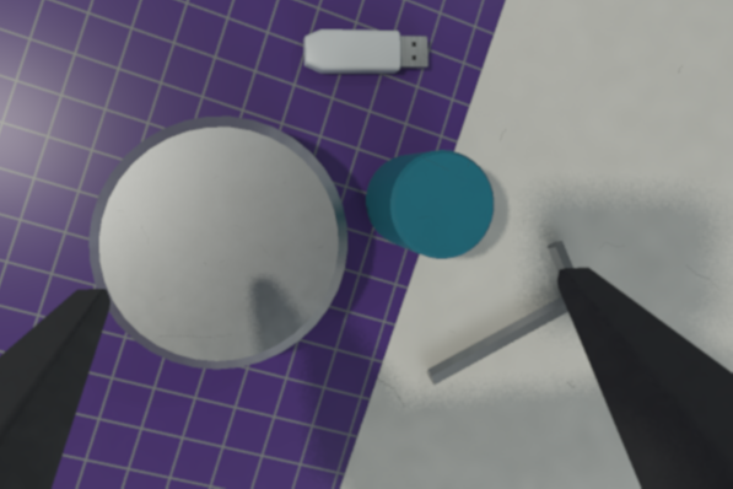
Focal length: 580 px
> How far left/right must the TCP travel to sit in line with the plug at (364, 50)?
1.5 centimetres right, approximately.
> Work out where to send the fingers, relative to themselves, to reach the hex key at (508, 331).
About 7.4 centimetres right, 9.6 centimetres down and 8.1 centimetres forward.
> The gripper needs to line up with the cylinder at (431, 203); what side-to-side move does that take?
Around 3.5 centimetres right.
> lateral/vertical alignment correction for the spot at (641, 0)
Shift it 13.9 centimetres right and 1.8 centimetres up.
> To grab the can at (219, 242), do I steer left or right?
Going by the photo, left.
